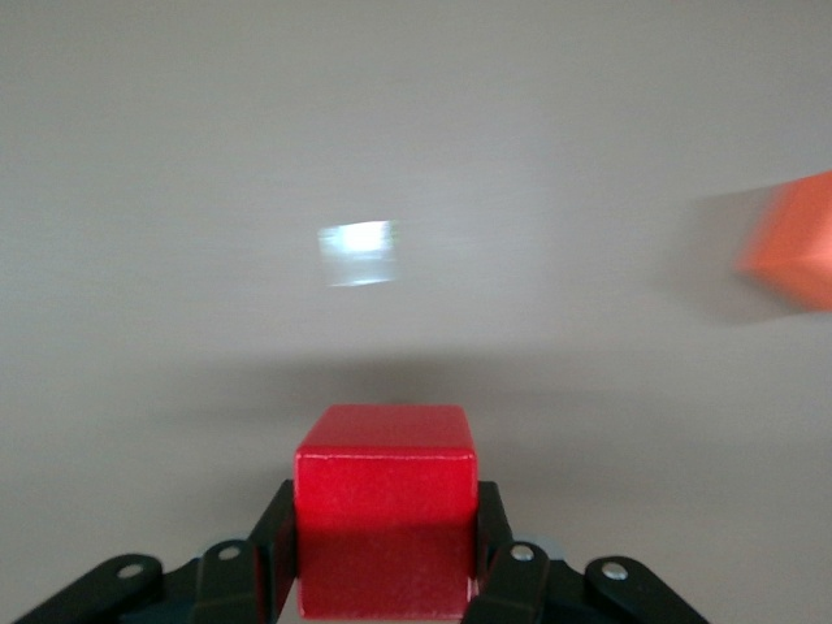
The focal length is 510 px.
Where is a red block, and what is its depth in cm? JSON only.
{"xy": [385, 473], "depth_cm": 13.8}
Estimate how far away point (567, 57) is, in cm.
25.0
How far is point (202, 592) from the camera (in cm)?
9.7
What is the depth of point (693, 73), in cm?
25.4
